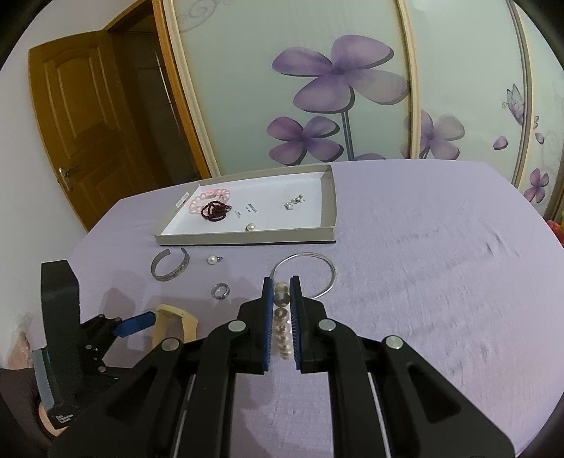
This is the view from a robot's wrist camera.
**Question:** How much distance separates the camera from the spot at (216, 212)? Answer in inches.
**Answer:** 14.7 inches

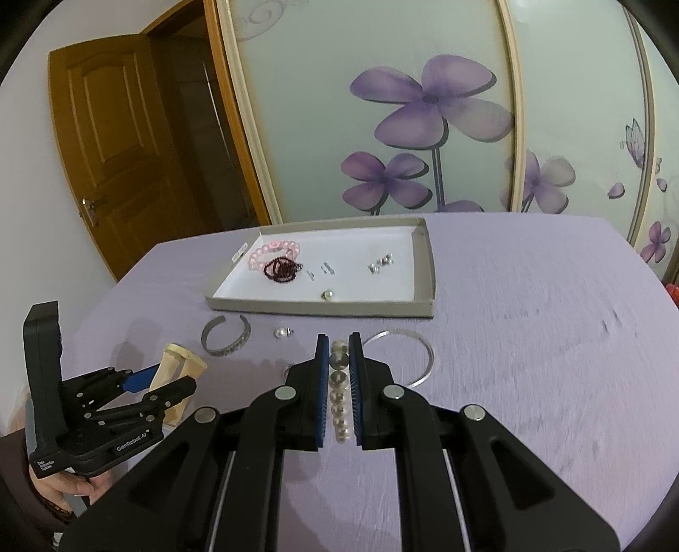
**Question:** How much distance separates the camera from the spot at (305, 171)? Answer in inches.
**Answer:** 30.6 inches

